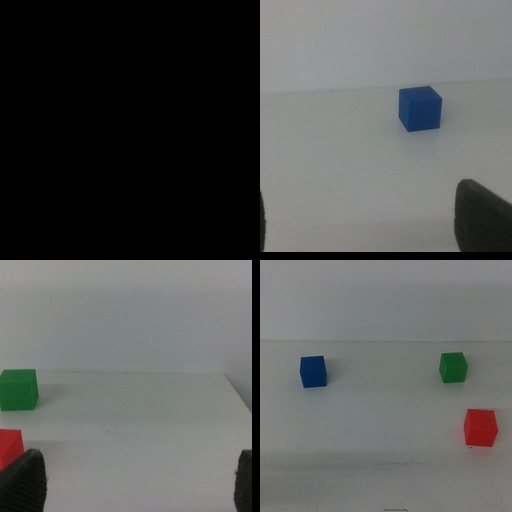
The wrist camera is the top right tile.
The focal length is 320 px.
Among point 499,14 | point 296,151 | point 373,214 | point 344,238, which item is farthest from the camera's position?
point 499,14

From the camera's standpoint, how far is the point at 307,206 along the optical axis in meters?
0.346

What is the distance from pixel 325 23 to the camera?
55.2 cm

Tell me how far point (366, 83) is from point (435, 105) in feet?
0.608

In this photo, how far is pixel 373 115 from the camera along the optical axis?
1.744ft

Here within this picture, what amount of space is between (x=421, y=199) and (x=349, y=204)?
79 millimetres

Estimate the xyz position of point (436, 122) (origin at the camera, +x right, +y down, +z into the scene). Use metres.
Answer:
(0.075, -0.006, 0.491)

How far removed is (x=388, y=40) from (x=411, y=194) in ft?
1.044

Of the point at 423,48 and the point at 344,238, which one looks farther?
the point at 423,48

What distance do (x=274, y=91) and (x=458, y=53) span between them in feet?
1.171

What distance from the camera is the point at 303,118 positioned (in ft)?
1.731

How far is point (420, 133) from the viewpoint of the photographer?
48.1cm

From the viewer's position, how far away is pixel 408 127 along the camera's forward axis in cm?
48.4

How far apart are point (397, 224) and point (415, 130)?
0.191 meters

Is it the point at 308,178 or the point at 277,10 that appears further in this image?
the point at 277,10

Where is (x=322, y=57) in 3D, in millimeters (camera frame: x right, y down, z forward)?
(-117, -128, 581)

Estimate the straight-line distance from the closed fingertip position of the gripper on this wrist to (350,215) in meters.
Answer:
0.228

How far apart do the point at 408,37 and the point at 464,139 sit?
227 millimetres

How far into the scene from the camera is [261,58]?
56.9 cm

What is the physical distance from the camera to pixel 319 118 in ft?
1.728

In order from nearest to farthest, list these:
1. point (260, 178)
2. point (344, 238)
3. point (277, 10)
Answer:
point (344, 238) < point (260, 178) < point (277, 10)

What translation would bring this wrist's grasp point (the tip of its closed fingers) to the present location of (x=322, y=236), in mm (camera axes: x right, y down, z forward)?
(-54, 78, 192)

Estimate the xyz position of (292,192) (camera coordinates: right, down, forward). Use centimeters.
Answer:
(-11.1, 7.9, 36.6)

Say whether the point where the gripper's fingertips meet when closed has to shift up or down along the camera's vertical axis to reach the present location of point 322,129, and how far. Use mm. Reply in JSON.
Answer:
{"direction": "up", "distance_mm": 26}

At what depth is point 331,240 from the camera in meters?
0.306

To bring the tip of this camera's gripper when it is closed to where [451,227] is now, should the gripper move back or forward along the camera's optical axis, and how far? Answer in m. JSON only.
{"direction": "forward", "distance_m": 0.203}
